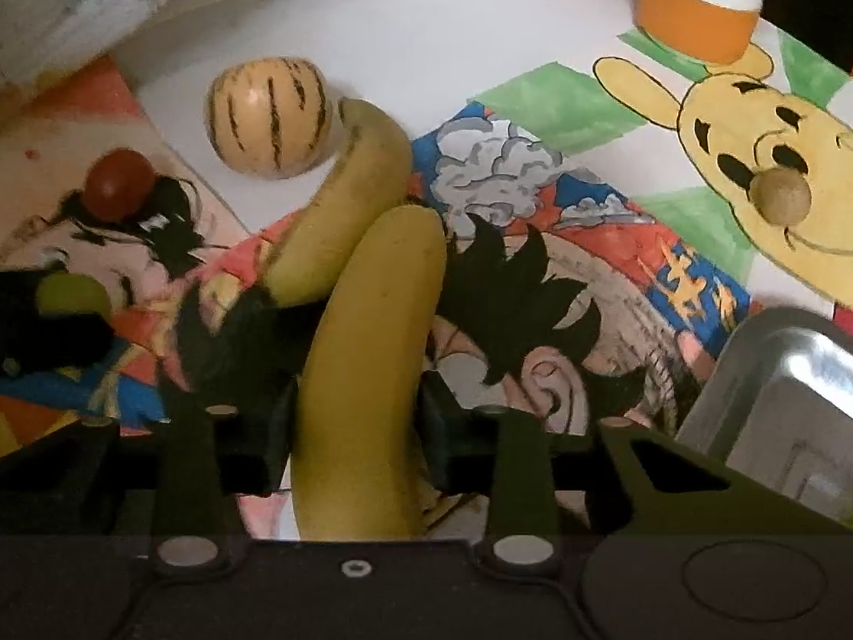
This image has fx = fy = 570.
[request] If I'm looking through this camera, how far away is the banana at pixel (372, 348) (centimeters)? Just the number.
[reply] 13.4
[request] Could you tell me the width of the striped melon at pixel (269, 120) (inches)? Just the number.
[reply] 2.1
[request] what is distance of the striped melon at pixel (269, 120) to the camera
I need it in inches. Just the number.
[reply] 8.1
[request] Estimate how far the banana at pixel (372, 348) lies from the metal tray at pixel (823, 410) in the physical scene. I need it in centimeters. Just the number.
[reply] 16.9
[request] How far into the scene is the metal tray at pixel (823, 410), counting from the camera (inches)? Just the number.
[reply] 5.8
